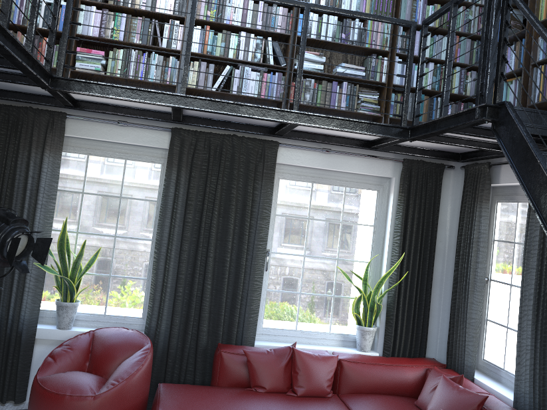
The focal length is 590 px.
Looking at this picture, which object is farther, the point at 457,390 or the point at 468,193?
the point at 468,193

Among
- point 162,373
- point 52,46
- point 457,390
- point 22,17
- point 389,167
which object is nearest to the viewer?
point 52,46

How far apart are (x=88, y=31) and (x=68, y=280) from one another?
79.6 inches

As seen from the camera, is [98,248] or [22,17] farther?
[98,248]

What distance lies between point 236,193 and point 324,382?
1.70 meters

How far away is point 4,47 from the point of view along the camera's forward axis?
2.93m

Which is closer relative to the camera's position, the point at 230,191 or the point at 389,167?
the point at 230,191

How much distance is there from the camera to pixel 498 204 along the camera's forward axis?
5.10 meters

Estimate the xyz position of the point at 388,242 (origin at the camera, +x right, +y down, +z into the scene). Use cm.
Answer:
(106, 35, 543)

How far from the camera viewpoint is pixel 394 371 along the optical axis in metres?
5.01

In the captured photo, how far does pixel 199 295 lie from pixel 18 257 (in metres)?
1.51

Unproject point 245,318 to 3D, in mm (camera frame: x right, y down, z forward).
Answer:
(-237, 965, 5092)

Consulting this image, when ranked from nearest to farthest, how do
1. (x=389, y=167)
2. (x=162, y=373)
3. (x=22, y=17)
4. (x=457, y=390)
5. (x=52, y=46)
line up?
1. (x=52, y=46)
2. (x=457, y=390)
3. (x=22, y=17)
4. (x=162, y=373)
5. (x=389, y=167)

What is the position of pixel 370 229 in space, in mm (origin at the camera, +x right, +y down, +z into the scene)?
(913, 230, 5546)

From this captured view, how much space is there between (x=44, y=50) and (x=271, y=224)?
239cm

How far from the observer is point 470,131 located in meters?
3.99

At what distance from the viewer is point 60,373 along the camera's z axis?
433 centimetres

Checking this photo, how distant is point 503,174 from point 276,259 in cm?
209

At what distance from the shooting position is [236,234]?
511cm

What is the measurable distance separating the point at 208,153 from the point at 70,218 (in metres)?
1.31

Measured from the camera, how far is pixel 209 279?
5.04 meters

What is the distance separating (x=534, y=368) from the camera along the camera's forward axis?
401 centimetres

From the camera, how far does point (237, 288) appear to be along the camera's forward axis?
5063 mm
